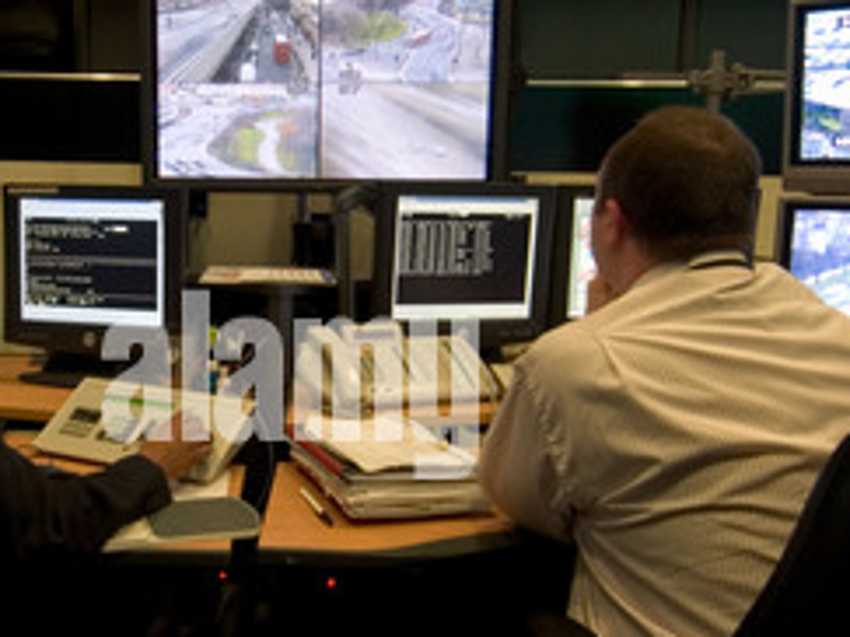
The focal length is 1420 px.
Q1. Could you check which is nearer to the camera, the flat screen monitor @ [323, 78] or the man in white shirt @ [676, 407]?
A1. the man in white shirt

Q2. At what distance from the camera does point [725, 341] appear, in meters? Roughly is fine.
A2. 1.92m

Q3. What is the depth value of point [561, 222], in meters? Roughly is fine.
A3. 3.05m

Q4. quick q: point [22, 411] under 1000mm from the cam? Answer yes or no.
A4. no

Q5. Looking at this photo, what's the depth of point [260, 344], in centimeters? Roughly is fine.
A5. 281cm

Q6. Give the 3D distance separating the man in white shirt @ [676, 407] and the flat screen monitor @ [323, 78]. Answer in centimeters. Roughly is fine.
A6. 147cm

